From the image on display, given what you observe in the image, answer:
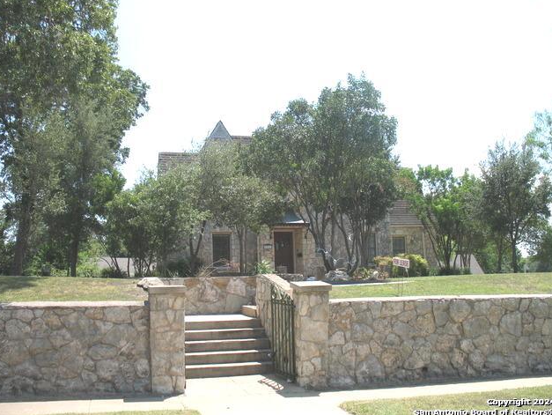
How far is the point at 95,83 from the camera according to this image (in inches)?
554

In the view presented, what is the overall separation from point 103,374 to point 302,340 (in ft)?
9.56

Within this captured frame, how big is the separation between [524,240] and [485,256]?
10654 millimetres

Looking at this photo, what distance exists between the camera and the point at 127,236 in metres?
18.4

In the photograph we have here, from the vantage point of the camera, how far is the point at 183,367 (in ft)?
25.4

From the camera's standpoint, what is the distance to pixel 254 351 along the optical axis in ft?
30.4

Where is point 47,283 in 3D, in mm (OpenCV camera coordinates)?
(-5608, 1854, 13062)

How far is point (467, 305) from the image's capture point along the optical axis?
893 cm

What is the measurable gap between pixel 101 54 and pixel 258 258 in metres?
13.6

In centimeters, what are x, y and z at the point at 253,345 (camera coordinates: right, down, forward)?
(-39, 245, 947)

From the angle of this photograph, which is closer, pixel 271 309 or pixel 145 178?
pixel 271 309

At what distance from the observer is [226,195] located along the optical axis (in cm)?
1875

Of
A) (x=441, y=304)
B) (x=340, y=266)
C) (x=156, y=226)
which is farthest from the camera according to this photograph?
(x=340, y=266)

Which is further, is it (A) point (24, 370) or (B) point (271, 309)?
(B) point (271, 309)

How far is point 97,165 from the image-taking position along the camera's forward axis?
65.3ft

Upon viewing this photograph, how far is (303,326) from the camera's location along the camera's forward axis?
8146 mm

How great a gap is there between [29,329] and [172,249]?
10164 millimetres

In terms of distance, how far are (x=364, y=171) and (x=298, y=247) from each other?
6.44 m

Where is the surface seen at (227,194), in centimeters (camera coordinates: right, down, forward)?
(-170, -46, 1875)

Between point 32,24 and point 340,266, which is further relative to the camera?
point 340,266

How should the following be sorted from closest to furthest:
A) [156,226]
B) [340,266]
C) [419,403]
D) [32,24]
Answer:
[419,403]
[32,24]
[156,226]
[340,266]

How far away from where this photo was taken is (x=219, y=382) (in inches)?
327

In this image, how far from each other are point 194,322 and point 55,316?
2914 mm
